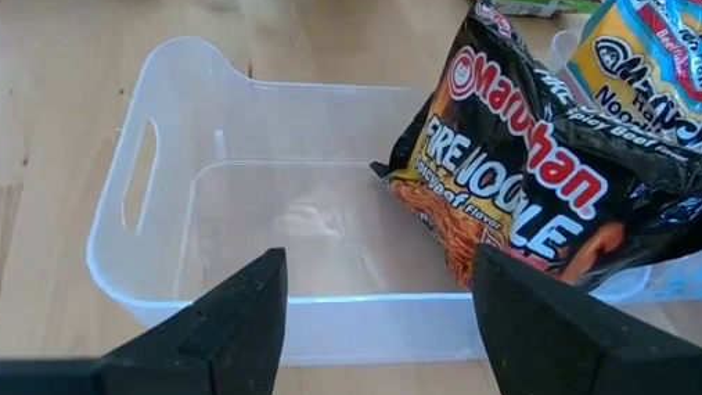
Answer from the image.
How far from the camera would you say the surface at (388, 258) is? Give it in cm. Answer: About 24.4 cm.
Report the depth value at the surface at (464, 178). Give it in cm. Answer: The depth is 19.6 cm.
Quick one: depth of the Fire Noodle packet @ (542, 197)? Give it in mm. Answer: That's 162 mm.
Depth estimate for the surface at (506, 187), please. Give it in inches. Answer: 7.1 in from the camera.
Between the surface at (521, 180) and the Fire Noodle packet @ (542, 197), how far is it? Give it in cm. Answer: approx 1.2 cm
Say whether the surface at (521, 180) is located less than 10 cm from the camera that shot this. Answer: no
